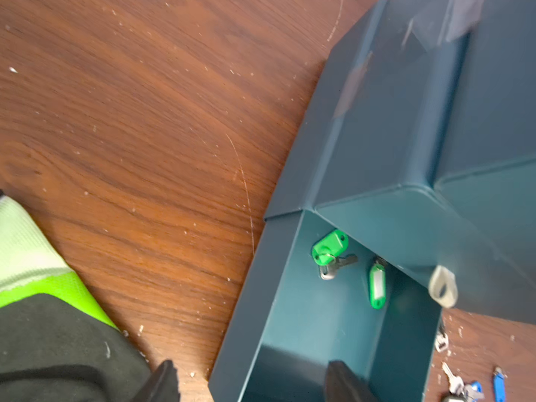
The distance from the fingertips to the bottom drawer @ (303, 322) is 16.9cm.
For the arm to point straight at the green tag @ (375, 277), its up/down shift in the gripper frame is 9.0cm down.
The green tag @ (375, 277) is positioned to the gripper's right.
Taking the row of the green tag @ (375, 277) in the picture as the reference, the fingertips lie below it.
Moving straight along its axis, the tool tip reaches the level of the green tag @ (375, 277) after 16.3cm.
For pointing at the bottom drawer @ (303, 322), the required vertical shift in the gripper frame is down.
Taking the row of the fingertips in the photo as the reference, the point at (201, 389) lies below it.
